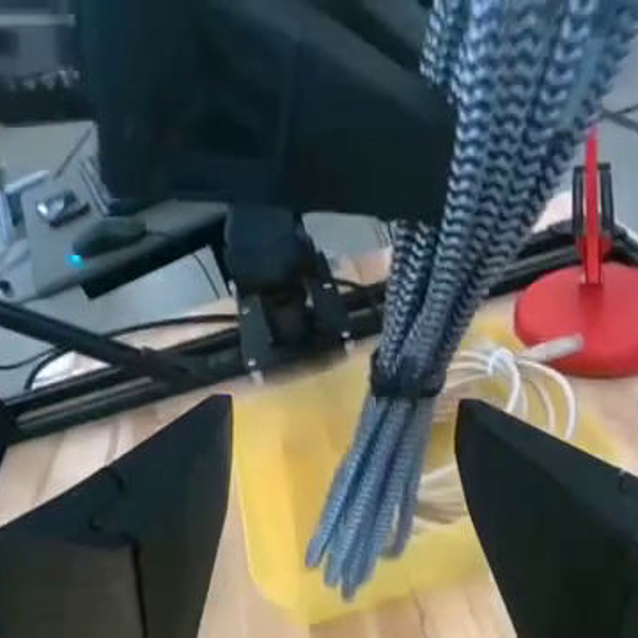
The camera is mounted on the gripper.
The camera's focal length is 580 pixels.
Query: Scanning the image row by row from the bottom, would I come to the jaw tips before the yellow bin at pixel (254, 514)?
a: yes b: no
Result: b: no
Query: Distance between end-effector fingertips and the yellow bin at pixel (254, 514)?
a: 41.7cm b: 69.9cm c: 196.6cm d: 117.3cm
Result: a: 41.7cm
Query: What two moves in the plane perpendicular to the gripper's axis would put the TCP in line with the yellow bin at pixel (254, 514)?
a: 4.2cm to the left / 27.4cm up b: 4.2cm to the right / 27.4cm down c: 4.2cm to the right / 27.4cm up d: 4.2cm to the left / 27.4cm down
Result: d: 4.2cm to the left / 27.4cm down
